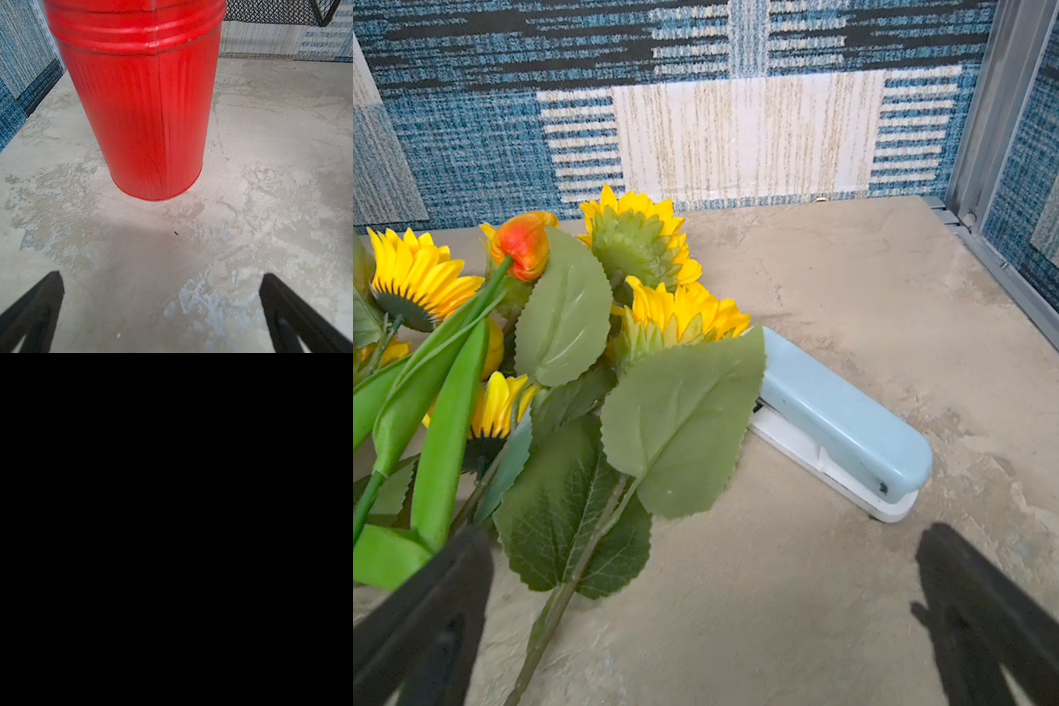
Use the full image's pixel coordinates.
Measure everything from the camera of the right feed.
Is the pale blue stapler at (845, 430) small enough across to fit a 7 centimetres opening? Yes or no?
Yes.
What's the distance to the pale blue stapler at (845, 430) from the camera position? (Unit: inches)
8.3
